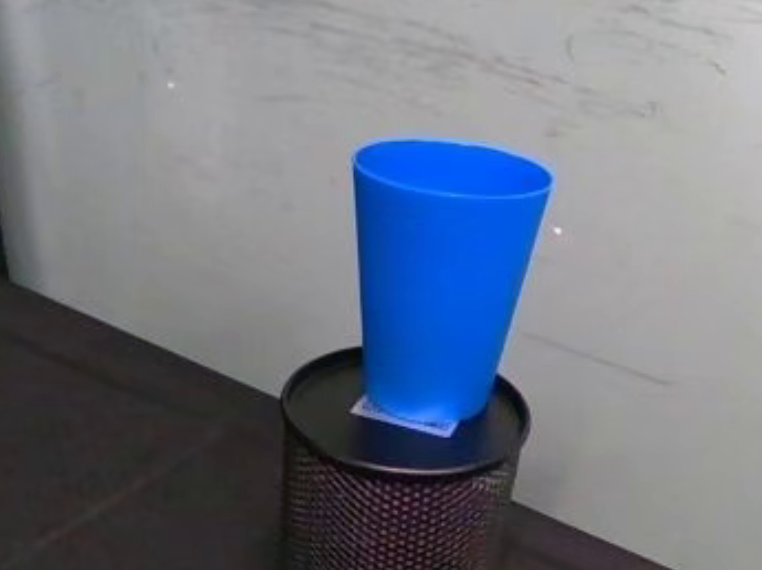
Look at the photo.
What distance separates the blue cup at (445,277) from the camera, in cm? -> ~25.8 centimeters
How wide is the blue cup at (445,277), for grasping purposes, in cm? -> ~5.1 centimeters
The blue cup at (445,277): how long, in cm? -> ~9.9 centimeters
